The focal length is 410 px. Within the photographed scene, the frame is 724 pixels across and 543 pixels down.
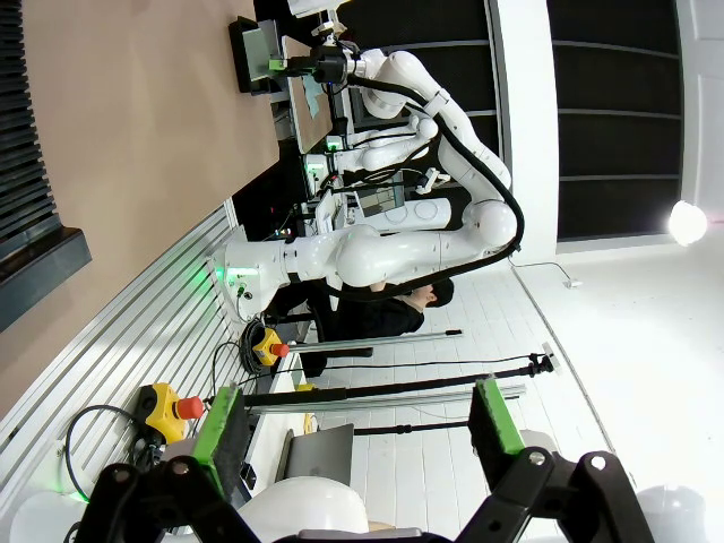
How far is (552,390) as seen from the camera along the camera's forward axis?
310.9 cm

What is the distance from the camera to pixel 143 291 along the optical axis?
65.0 cm

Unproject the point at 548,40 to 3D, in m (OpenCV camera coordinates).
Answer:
(2.157, -2.740, 3.826)

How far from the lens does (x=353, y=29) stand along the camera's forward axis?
13.658 feet

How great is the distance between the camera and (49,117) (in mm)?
281

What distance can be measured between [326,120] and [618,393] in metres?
3.203

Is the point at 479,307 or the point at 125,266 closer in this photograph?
the point at 125,266

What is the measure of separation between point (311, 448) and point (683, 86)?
6.421 metres

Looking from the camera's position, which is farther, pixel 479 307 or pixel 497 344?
pixel 479 307

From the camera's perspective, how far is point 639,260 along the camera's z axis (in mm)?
4731

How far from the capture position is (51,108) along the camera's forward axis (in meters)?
0.282

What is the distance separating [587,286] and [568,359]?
1.447m

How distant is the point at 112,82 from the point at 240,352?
30.37 inches

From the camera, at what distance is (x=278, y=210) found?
217.8 centimetres

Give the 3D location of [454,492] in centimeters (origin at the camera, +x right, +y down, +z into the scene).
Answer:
(61.9, 142.9, 242.2)

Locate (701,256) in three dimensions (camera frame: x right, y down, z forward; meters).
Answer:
(5.020, -0.316, 4.534)

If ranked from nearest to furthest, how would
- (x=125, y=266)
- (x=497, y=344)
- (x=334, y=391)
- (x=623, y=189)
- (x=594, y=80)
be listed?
(x=125, y=266) < (x=334, y=391) < (x=497, y=344) < (x=594, y=80) < (x=623, y=189)

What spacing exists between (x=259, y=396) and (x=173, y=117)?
0.511 meters

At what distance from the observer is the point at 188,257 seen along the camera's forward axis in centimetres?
82.1

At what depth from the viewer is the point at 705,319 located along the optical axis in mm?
3375

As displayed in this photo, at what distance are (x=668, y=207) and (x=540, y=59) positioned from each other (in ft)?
10.252

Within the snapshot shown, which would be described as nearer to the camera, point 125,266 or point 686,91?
point 125,266

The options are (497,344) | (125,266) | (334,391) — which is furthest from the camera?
(497,344)
